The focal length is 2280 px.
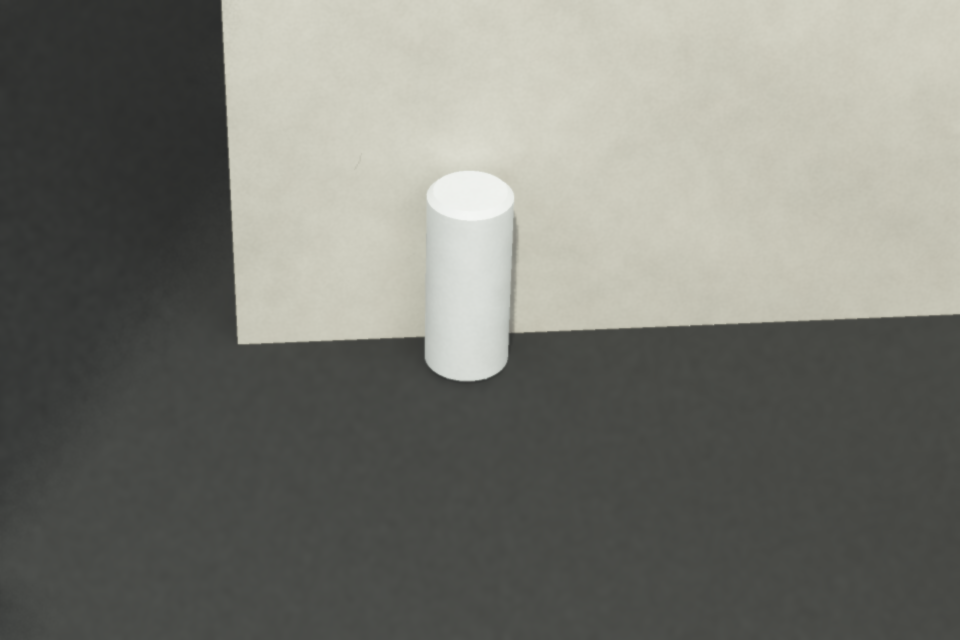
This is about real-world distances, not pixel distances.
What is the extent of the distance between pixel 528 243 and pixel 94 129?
5.39 inches

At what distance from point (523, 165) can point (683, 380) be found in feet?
0.193

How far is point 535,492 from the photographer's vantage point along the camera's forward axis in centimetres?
46.1

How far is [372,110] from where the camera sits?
1.536ft

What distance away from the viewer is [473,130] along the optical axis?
473mm

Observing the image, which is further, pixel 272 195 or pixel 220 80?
pixel 220 80

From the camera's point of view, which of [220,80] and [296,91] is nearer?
[296,91]

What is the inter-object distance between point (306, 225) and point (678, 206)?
80mm

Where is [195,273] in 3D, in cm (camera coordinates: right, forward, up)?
(-6.5, 52.1, 1.1)

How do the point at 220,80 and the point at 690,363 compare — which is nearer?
the point at 690,363

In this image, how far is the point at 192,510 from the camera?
454 millimetres

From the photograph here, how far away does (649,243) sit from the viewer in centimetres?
49.5

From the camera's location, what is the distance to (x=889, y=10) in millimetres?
467

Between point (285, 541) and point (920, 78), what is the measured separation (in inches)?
6.45

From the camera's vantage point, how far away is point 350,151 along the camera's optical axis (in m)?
0.473

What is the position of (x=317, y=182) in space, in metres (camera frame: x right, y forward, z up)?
(-0.034, 0.477, 0.029)

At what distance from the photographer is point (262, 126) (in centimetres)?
46.8
